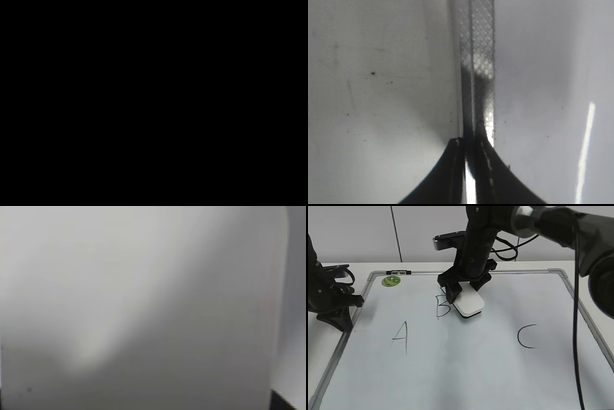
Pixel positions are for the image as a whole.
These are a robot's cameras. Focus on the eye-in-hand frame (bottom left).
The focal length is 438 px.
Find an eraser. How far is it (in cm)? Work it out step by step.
Pixel: (141, 348)
Opposite edges: (1, 353), (274, 353)
Size in pixels = 274 - 1 = 273 px
Physical size ≈ 5.9 cm
Depth = focal length * physical size / size in pixels = 438 * 5.9 / 273 = 9.5 cm
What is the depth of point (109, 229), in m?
0.089
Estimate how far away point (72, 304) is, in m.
0.093
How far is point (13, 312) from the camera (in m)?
0.094
